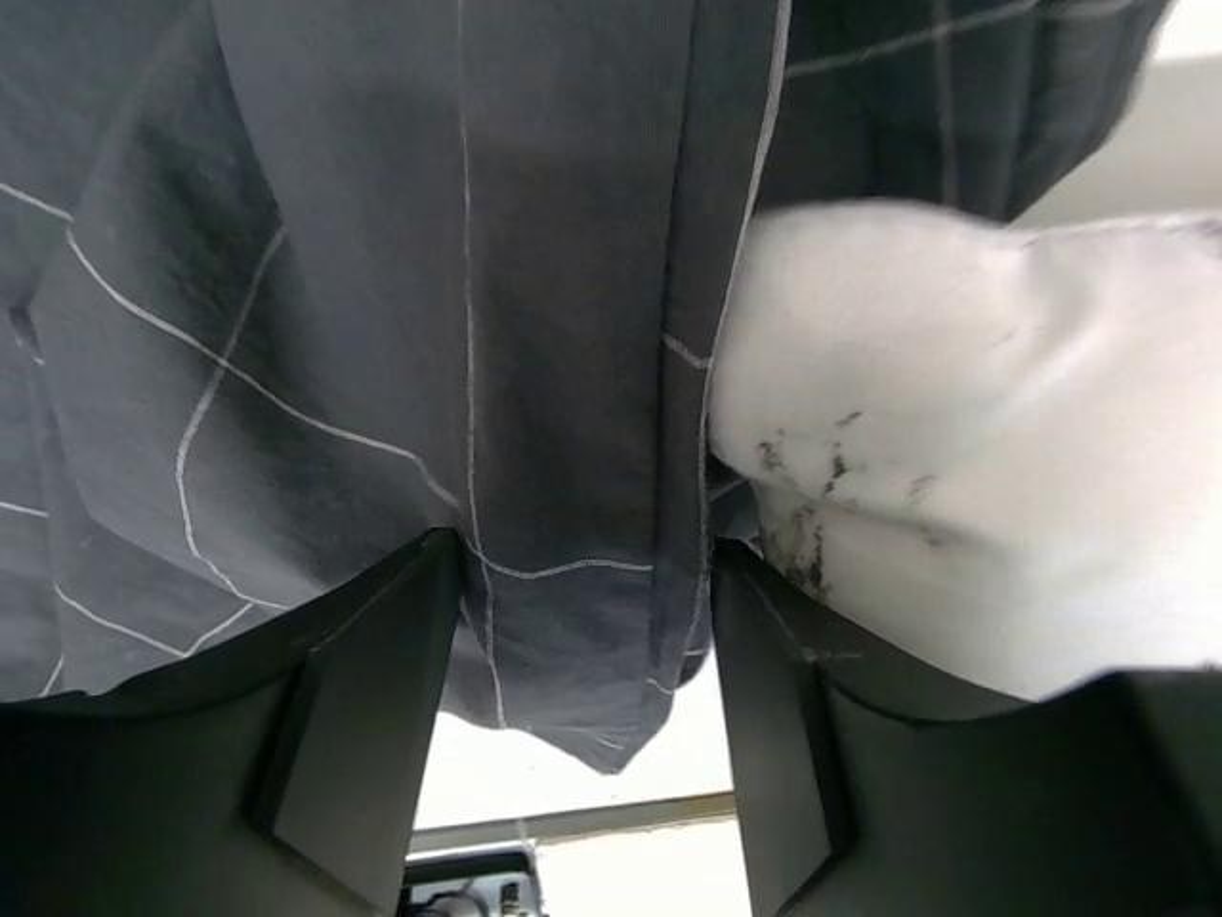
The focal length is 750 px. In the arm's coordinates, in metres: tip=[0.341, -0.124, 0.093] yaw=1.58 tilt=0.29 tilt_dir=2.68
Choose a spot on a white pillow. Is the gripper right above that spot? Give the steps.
White pillow: pixel (969, 409)
Spot straight below the gripper: (580, 549)
Offset right in the image: about 0.048 m
Offset up in the image: about 0.051 m
Image right, in the arm's axes = (cos(yaw), sin(yaw)) = (cos(1.58), sin(1.58)) = (-0.009, 1.000)
Image up, in the arm's axes = (-sin(yaw), cos(yaw)) = (-1.000, -0.009)
Move = offset right * image right + offset up * image up = 0.048 * (-0.009, 1.000) + 0.051 * (-1.000, -0.009) = (-0.051, 0.048) m
New position = tip + move = (0.341, -0.124) + (-0.051, 0.048) = (0.290, -0.076) m
Length of the move = sqrt((-0.051)^2 + 0.048^2) = 0.070 m
Lined up (within 0.02 m)? 0.070 >= 0.02, so no
